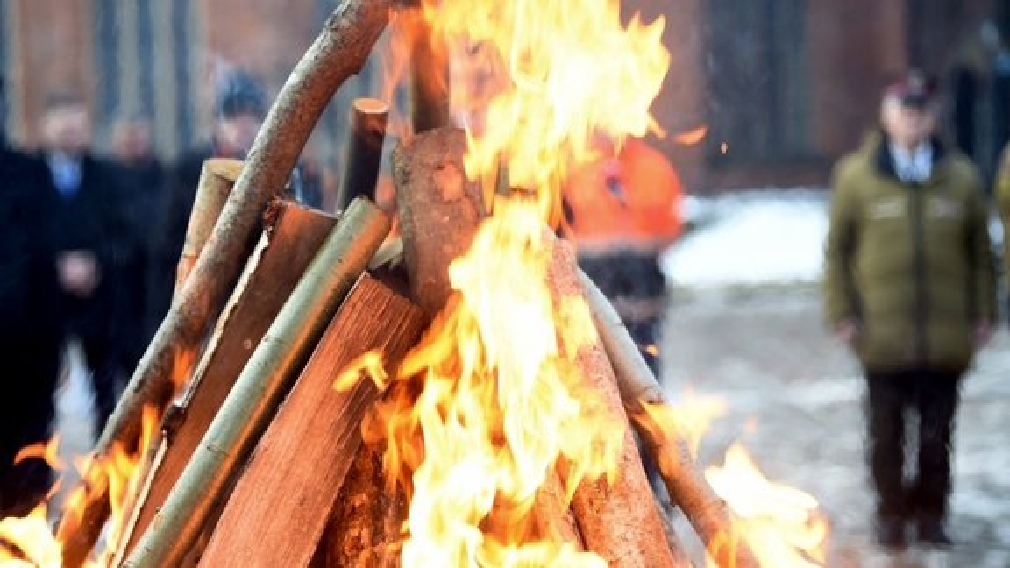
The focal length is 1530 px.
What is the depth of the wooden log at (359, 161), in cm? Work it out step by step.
Edge pixels: (360, 97), (344, 210)
Physical span ≈ 25.4 cm
Span in pixels = √((360 - 344)² + (210 - 97)²) = 114 px
Distance = focal length · physical span / span in pixels = 1530 · 25.4 / 114 = 340.9 cm
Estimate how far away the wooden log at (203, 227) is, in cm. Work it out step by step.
Edge pixels: (239, 160), (175, 293)
Physical span ≈ 33.1 cm
Span in pixels = √((239 - 175)² + (293 - 160)²) = 148 px
Distance = focal length · physical span / span in pixels = 1530 · 33.1 / 148 = 342.2 cm
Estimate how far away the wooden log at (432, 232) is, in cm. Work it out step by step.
Edge pixels: (412, 136), (442, 305)
Physical span ≈ 33.9 cm
Span in pixels = √((442 - 412)² + (305 - 136)²) = 172 px
Distance = focal length · physical span / span in pixels = 1530 · 33.9 / 172 = 301.6 cm
